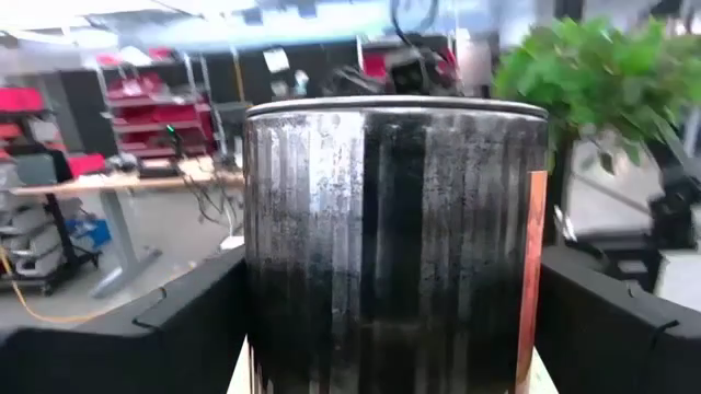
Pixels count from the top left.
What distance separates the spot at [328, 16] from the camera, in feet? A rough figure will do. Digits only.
14
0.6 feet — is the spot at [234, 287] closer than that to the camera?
Yes.
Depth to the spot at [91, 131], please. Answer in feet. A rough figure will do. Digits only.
14
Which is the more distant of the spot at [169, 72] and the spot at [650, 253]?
spot at [169, 72]
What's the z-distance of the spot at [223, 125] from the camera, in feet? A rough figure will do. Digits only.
13
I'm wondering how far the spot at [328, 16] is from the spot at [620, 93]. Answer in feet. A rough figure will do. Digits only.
15
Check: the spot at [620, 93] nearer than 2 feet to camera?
Yes.
